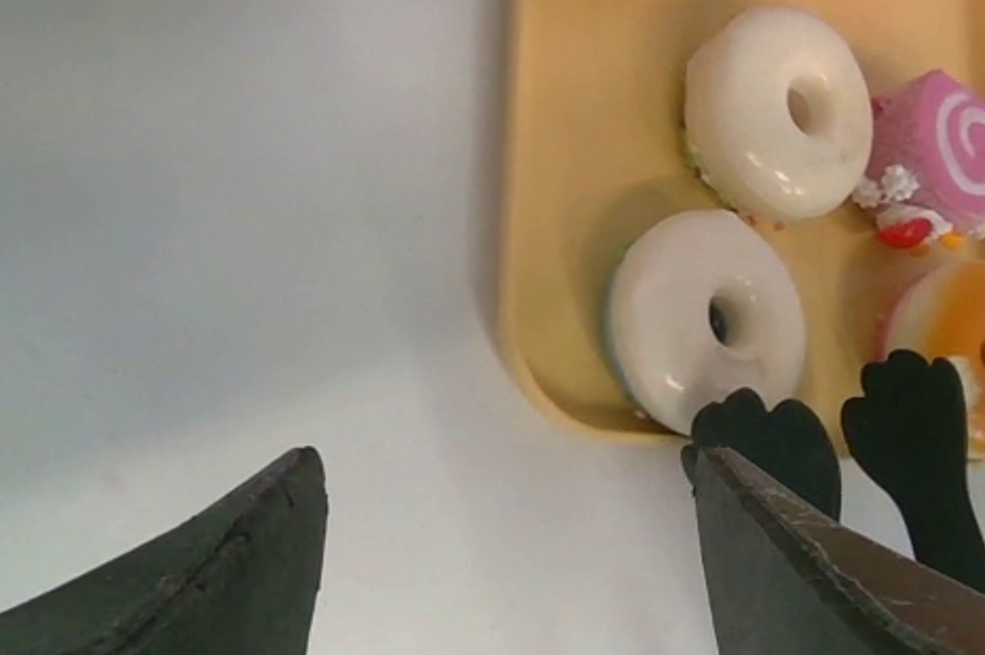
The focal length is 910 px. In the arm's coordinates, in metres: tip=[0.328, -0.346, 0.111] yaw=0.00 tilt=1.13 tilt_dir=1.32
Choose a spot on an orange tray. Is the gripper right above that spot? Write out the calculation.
Orange tray: at (550, 167)
Spot straight below the gripper: (333, 494)
Offset right in the image ≈ 0.062 m
Offset up in the image ≈ 0.100 m
Image right, in the arm's axes = (cos(yaw), sin(yaw)) = (cos(0.00), sin(0.00)) = (1.000, 0.000)
Image up, in the arm's axes = (-sin(yaw), cos(yaw)) = (0.000, 1.000)
Move = offset right × image right + offset up × image up = 0.062 × (1.000, 0.000) + 0.100 × (0.000, 1.000) = (0.062, 0.100) m
Target = tip + move = (0.328, -0.346) + (0.062, 0.100) = (0.390, -0.246) m
Length of the move = √(0.062² + 0.100²) = 0.118 m
Lined up (within 0.02 m)? 0.118 ≥ 0.02, so no
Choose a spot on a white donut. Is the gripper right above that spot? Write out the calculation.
White donut: at (707, 315)
Spot straight below the gripper: (333, 494)
Offset right in the image ≈ 0.103 m
Offset up in the image ≈ 0.053 m
Image right, in the arm's axes = (cos(yaw), sin(yaw)) = (cos(0.00), sin(0.00)) = (1.000, 0.000)
Image up, in the arm's axes = (-sin(yaw), cos(yaw)) = (0.000, 1.000)
Move = offset right × image right + offset up × image up = 0.103 × (1.000, 0.000) + 0.053 × (0.000, 1.000) = (0.103, 0.053) m
Target = tip + move = (0.328, -0.346) + (0.103, 0.053) = (0.431, -0.293) m
Length of the move = √(0.103² + 0.053²) = 0.116 m
Lined up (within 0.02 m)? 0.116 ≥ 0.02, so no
